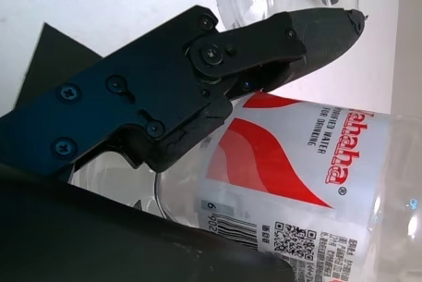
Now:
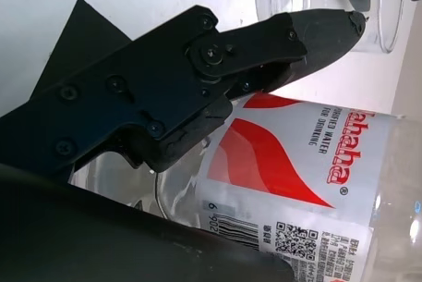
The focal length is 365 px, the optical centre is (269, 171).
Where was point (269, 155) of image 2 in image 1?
moved
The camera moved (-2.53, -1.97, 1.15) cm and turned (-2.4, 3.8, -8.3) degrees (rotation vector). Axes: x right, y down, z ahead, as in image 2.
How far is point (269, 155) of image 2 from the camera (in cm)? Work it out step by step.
Same point in image 1: it moved, so can't triangulate
Estimated depth: about 9.7 cm
